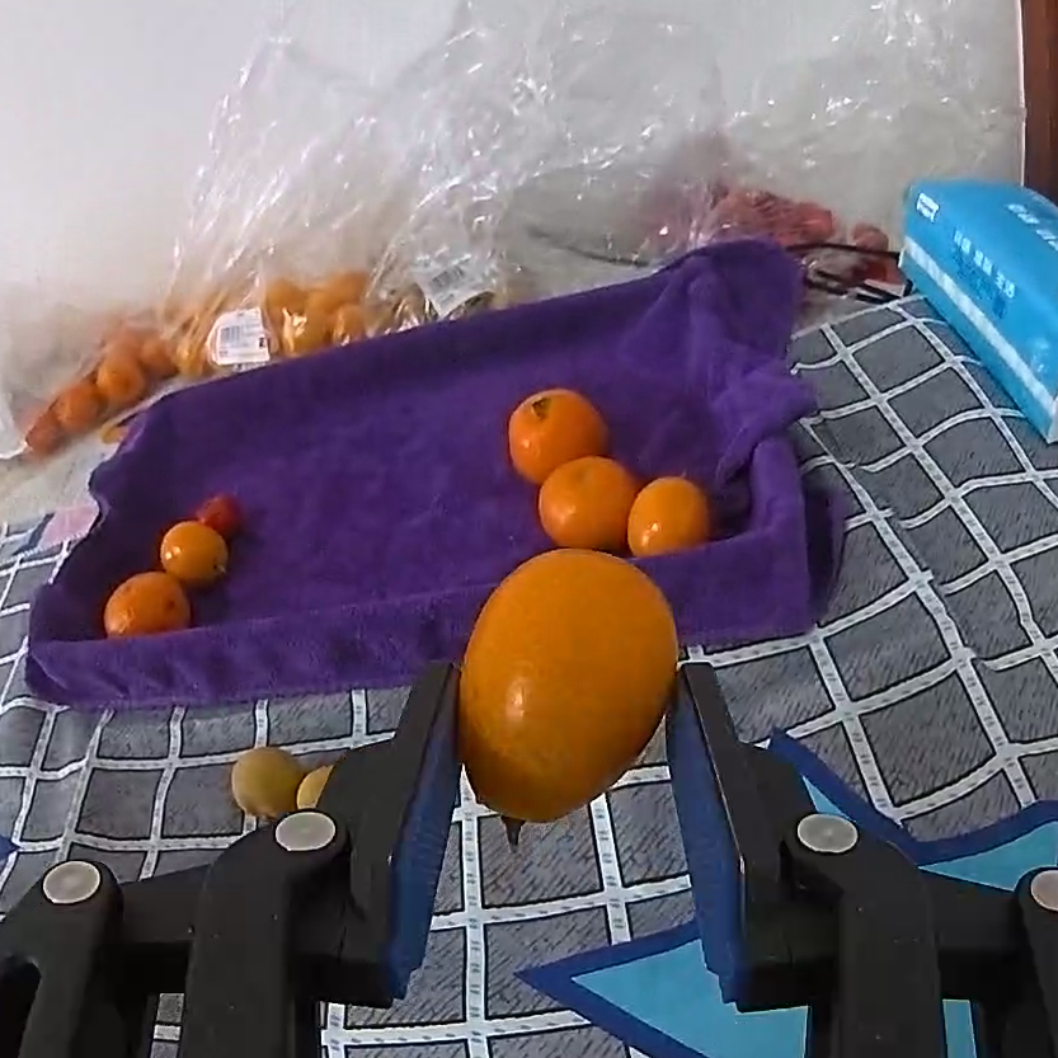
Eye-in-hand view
Prompt: how wide would u say the orange at (568,673) is
A rough figure will do.
Response: about 3 cm

Prompt: Report the depth value at the red fruit at (222,512). A rough figure will do.
Response: about 36 cm

Prompt: Tell me how far into the scene the orange at (568,673) sits, measured from the camera. A rough figure will do.
Response: about 10 cm

